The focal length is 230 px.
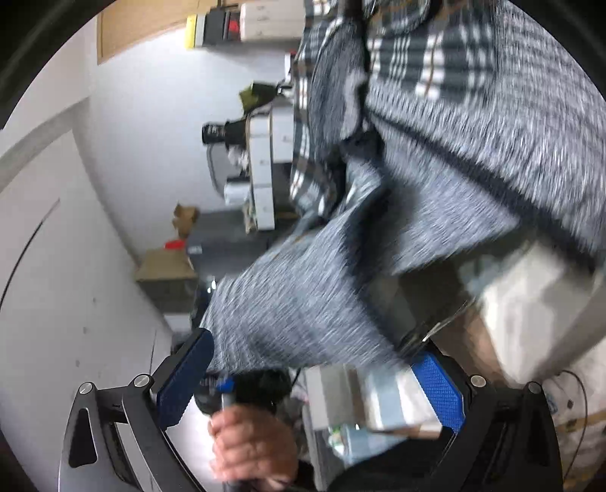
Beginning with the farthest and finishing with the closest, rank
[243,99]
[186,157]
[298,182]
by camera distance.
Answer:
[186,157]
[243,99]
[298,182]

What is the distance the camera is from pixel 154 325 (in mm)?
2678

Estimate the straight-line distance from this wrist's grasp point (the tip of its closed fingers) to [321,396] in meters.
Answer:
0.324

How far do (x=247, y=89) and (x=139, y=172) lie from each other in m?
1.393

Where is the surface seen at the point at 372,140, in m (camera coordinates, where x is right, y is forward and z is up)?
(0.059, 0.194, 0.114)

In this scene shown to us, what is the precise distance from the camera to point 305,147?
36.0cm

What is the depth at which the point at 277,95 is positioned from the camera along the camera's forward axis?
4.431 ft

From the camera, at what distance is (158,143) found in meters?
1.600

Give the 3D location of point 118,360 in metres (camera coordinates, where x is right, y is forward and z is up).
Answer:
(-2.058, 1.748, -1.064)

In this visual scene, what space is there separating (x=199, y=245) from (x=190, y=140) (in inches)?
37.69

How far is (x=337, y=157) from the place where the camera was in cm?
28.9

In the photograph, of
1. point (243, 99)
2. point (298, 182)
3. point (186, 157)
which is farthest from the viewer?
point (186, 157)

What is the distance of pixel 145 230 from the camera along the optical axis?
7.331ft

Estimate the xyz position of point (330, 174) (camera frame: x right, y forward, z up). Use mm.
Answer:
(32, 324, 127)

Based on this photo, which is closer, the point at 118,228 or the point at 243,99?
the point at 243,99

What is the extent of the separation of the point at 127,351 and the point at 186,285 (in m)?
1.118

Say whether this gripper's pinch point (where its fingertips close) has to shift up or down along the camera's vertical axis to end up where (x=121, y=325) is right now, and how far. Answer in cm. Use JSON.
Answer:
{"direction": "down", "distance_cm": 68.3}

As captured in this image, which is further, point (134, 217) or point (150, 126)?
point (134, 217)

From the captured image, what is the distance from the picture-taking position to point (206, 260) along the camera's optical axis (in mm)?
2119

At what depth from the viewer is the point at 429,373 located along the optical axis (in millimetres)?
83

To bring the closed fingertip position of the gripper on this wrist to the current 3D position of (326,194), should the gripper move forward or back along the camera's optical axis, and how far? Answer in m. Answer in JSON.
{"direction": "forward", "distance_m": 0.213}

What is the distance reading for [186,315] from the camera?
2.829 metres

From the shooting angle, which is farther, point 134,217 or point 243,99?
point 134,217

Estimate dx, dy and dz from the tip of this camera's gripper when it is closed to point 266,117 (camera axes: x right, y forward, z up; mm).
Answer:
(-291, 1229, 1017)

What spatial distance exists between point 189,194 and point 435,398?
2.443m

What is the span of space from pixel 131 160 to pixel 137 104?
0.580 metres

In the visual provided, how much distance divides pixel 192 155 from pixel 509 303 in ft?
7.439
